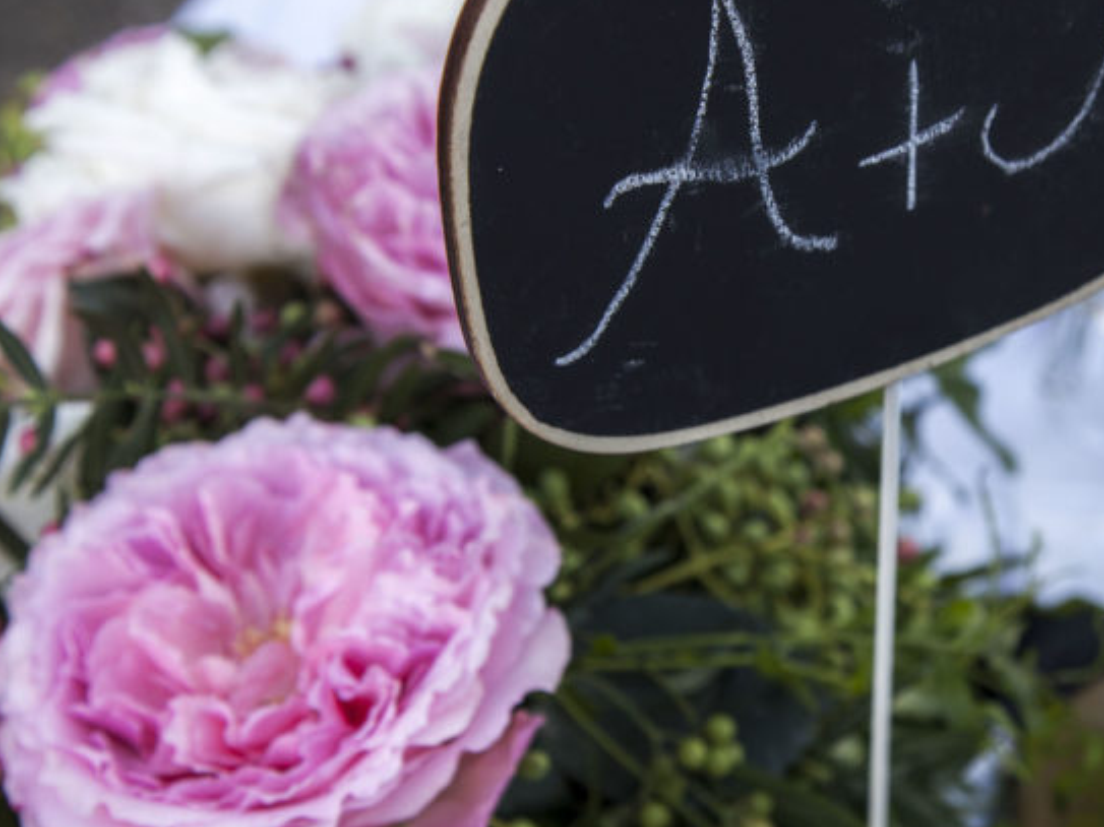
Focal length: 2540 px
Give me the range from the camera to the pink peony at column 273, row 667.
0.407 m
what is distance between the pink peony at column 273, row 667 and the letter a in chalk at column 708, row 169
0.112 m
